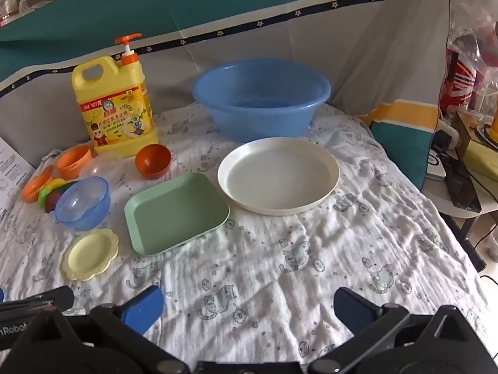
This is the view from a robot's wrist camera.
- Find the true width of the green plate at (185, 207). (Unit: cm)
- Approximately 14.6cm.
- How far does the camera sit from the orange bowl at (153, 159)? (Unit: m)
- I'd say 0.454m.
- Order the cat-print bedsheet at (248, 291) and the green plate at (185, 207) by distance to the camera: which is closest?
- The cat-print bedsheet is nearer the lens.
